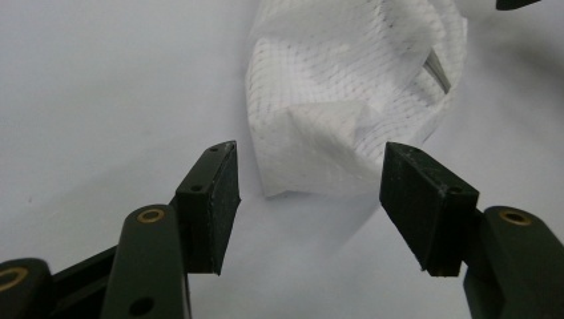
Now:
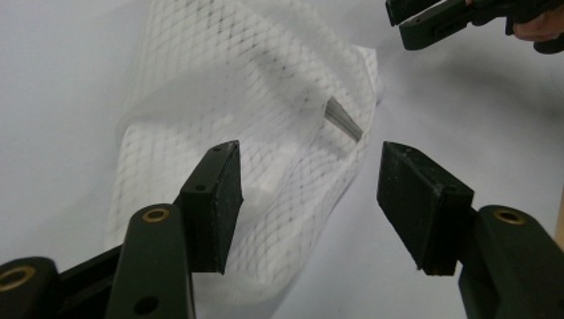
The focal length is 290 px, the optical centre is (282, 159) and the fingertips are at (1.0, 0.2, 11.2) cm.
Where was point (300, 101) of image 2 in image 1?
[406, 45]
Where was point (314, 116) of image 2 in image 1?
[414, 62]
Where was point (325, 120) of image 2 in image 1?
[422, 68]
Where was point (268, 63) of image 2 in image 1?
[392, 1]
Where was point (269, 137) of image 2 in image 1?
[370, 75]
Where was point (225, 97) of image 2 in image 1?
[344, 27]
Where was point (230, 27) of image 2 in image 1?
out of view
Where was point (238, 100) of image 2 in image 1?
[356, 32]
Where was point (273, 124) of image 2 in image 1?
[376, 63]
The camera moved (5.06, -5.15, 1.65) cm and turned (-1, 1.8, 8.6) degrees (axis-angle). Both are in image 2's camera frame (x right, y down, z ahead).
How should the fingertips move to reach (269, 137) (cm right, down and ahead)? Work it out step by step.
Match in image 1: (370, 75)
Lens distortion: small
Without the rotation = (370, 75) rotated by (1, -1.8, -8.6) degrees = (347, 59)
Parallax in x = 347 - 269 = 78 px
Pixels from centre = 347 - 282 = 65 px
Depth = (focal length · move right - pixels from centre · move ahead) / parallax = (290 · 5.06 - 65 · 1.65) / 78 = (1467.4 - 107.25) / 78 = 1360.15 / 78 = 17.4 cm
Right of the camera = (x - centre x) · depth / focal length = (269 - 282) · 17.4 / 290 = -0.8 cm
Down from the camera = (y - centre y) · depth / focal length = (137 - 159) · 17.4 / 290 = -1.3 cm
From the fingertips = (right, down, depth) - fingertips = (-0.8, -1.3, 17.4) - (1.0, 0.2, 11.2) = (-1.8, -1.5, 6.2) cm
Between the fingers? no
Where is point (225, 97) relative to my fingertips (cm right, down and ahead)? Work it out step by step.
Match in image 1: (344, 27)
Lens distortion: small
Without the rotation = (344, 27) rotated by (1, -1.8, -8.6) degrees = (314, 14)
Parallax in x = 314 - 225 = 89 px
Pixels from centre = 314 - 282 = 32 px
Depth = (focal length · move right - pixels from centre · move ahead) / parallax = (290 · 5.06 - 32 · 1.65) / 89 = (1467.4 - 52.8) / 89 = 1414.6 / 89 = 15.9 cm
Right of the camera = (x - centre x) · depth / focal length = (225 - 282) · 15.9 / 290 = -3.1 cm
Down from the camera = (y - centre y) · depth / focal length = (97 - 159) · 15.9 / 290 = -3.4 cm
From the fingertips = (right, down, depth) - fingertips = (-3.1, -3.4, 15.9) - (1.0, 0.2, 11.2) = (-4.1, -3.6, 4.7) cm
Between the fingers? no
